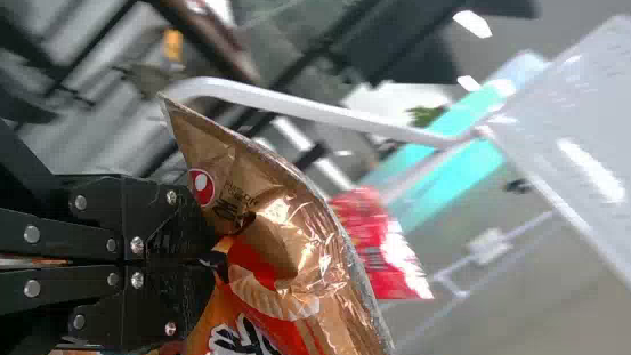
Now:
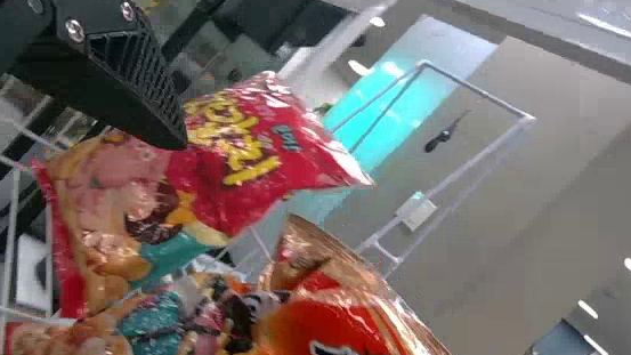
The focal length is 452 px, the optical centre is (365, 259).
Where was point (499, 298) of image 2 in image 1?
[558, 342]
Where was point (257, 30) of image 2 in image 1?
[363, 66]
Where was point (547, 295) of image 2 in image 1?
[610, 345]
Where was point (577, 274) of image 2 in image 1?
out of view
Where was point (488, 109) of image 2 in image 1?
hidden
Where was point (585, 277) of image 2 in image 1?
out of view
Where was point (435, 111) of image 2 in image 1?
hidden
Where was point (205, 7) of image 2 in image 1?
[321, 43]
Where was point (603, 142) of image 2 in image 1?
out of view
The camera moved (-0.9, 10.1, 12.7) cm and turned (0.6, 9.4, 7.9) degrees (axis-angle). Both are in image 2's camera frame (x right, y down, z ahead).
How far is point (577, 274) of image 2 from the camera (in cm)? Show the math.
Same point in image 1: out of view, so can't triangulate
Depth by eye ~ 172.3 cm
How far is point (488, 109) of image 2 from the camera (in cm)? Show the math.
Same point in image 1: hidden, so can't triangulate
Depth by eye ~ 163.0 cm
